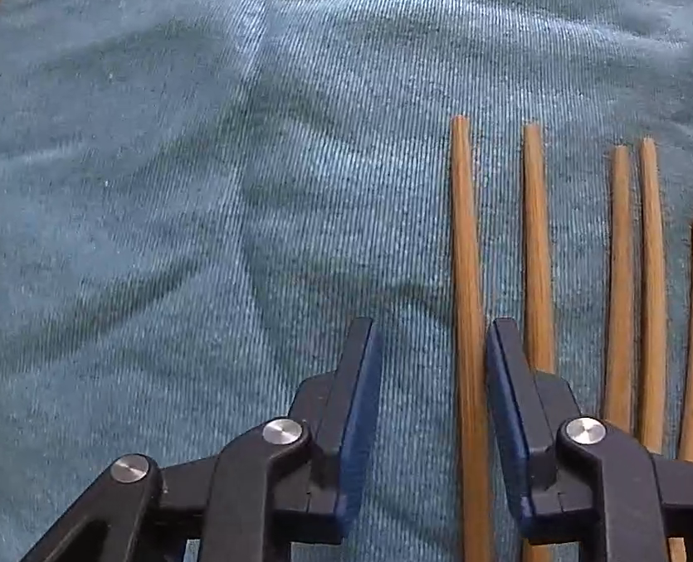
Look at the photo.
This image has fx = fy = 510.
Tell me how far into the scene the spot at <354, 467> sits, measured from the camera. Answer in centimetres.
8.3

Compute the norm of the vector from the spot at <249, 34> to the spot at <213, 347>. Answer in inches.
4.0

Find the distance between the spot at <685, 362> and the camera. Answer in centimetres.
12.6

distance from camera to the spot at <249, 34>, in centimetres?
15.5

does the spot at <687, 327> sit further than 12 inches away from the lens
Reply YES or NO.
NO.

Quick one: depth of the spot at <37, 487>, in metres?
0.123

